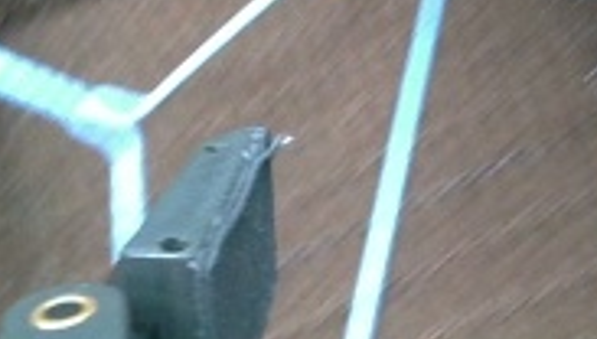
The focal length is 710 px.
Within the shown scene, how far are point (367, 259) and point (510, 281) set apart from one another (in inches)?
2.20

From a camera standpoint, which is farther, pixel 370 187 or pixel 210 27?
pixel 210 27

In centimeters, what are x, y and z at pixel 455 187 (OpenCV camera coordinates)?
(6.4, 0.7, 28.4)

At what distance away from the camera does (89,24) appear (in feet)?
1.215

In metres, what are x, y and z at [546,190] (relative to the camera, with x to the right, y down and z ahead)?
(0.098, 0.008, 0.273)

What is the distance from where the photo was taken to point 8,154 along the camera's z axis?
0.340m

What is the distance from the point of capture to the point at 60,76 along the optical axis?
14.13 inches

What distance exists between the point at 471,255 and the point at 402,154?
0.173 feet

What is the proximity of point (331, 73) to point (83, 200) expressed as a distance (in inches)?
4.85

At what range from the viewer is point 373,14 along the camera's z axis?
332mm

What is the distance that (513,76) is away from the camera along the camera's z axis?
0.298 m

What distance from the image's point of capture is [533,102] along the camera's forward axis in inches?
11.46

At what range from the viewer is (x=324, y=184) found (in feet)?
0.981

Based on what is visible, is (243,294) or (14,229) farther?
(14,229)

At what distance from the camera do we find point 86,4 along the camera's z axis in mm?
377

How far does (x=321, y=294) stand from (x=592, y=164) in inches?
4.69

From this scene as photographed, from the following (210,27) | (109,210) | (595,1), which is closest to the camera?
(595,1)

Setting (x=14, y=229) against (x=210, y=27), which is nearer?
(x=14, y=229)

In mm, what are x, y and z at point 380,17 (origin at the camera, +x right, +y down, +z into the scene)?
(39, -72, 330)

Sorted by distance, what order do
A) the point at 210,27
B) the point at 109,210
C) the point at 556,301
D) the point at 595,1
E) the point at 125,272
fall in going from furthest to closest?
the point at 210,27 → the point at 109,210 → the point at 595,1 → the point at 556,301 → the point at 125,272

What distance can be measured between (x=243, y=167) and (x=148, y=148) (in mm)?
243

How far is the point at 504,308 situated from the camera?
258 mm

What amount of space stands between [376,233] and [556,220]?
70mm
